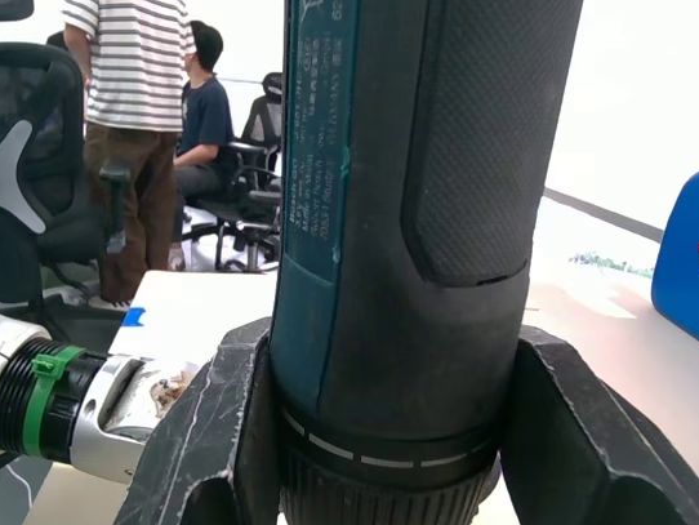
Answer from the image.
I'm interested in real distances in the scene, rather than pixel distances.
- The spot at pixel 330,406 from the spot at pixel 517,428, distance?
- That's roughly 3 centimeters.
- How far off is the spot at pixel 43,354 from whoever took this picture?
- The depth is 25 centimeters.
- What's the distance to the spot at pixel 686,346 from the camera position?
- Approximately 57 centimeters.
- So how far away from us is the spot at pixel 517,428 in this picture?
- Roughly 8 centimeters from the viewpoint.
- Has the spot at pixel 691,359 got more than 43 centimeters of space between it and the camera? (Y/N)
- Y.
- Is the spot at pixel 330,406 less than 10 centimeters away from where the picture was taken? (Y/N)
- Y.
